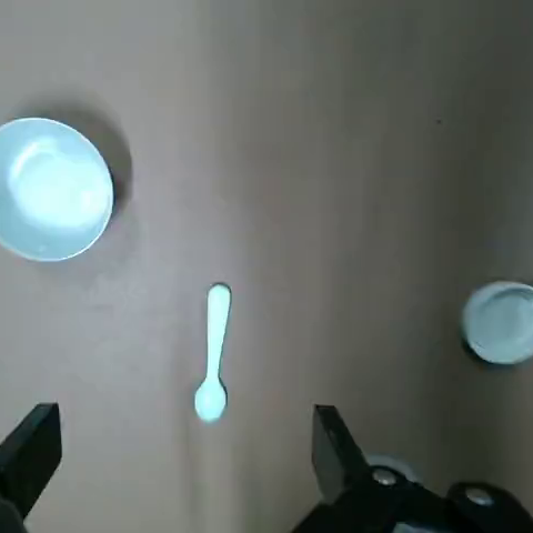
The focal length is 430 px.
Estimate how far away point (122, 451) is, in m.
0.487
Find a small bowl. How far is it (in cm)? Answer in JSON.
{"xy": [41, 189], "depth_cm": 40.0}
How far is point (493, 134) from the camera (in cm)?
39.0
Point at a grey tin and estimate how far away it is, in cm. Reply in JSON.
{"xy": [509, 322], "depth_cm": 43.6}
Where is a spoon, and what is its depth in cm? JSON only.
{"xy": [212, 353], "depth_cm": 45.1}
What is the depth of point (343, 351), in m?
0.451
